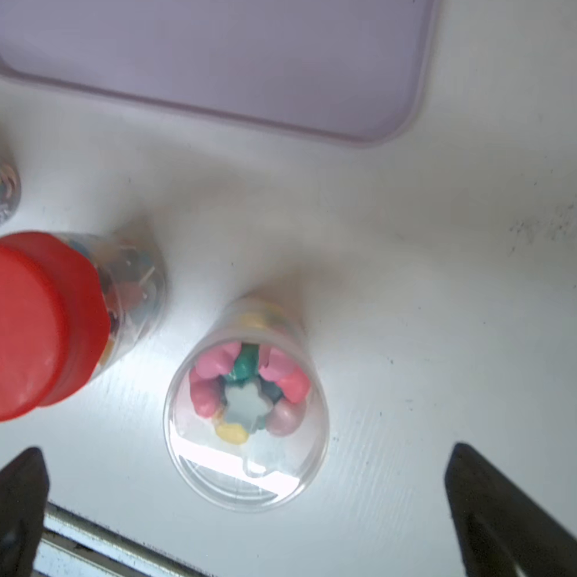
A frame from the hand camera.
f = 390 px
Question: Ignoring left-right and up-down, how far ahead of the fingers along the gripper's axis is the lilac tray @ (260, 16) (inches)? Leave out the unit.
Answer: 9.5

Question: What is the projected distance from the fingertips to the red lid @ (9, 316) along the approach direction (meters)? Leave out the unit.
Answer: 0.060

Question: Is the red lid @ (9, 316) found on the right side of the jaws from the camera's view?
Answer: No

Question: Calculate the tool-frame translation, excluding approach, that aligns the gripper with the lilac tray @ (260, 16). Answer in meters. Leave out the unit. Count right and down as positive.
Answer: +0.013, -0.102

